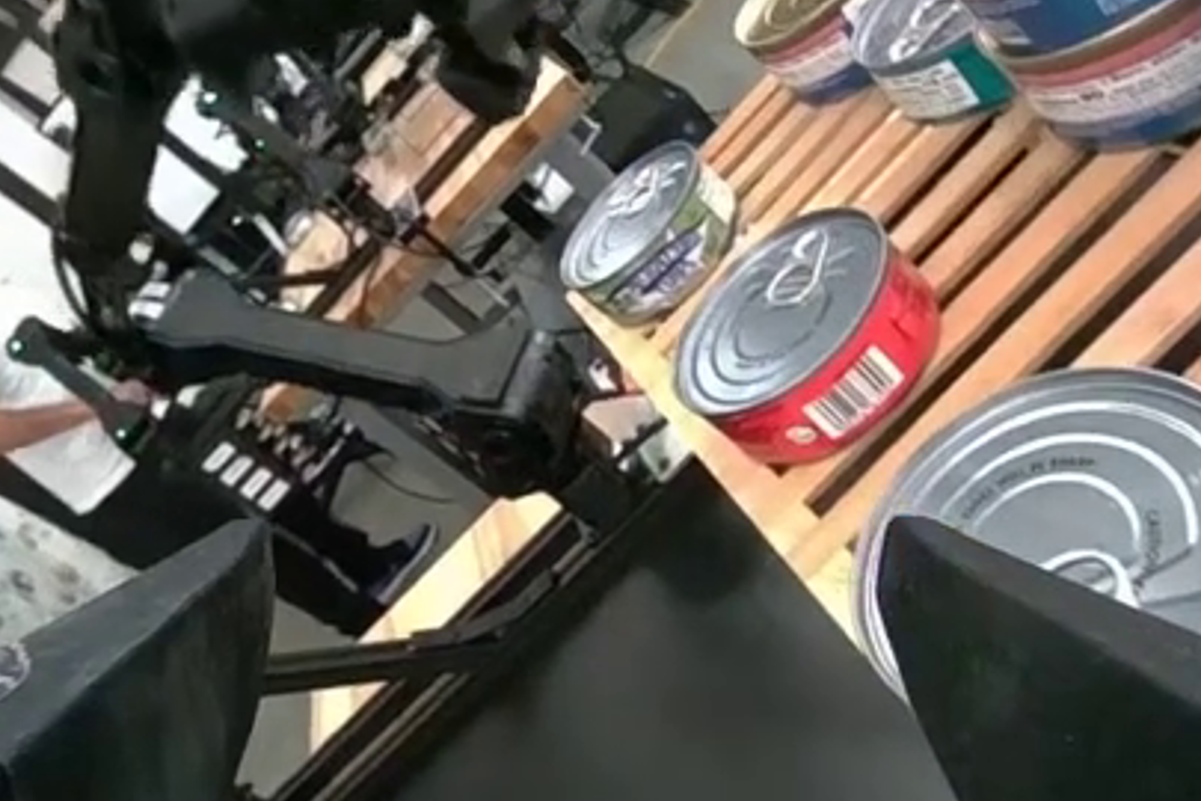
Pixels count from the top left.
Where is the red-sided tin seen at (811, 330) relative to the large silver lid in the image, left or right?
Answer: Left
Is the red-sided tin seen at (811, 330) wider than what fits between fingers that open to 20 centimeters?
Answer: No
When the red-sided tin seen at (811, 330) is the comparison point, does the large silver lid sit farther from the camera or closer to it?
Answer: Closer
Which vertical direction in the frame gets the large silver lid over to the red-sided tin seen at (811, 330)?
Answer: Up
